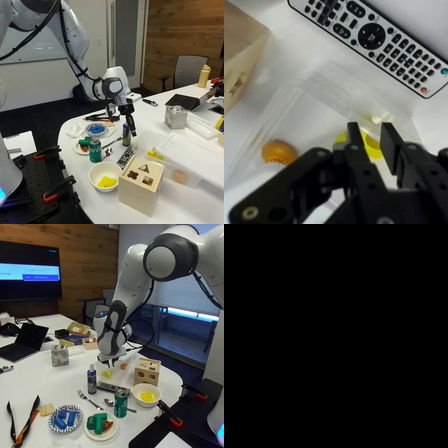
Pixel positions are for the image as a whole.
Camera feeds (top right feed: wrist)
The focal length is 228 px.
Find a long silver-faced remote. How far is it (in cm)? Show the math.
Position in the image: (380, 51)
Edges: (360, 54), (385, 18)
Apparent size = √((385 − 360)² + (54 − 18)²) = 44 px
Actual size ≈ 4.6 cm
Distance from the camera = focal length × actual size / apparent size = 228 × 4.6 / 44 = 23.8 cm
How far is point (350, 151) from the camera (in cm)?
12.4
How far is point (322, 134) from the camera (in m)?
0.375
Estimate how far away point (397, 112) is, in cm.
32.3
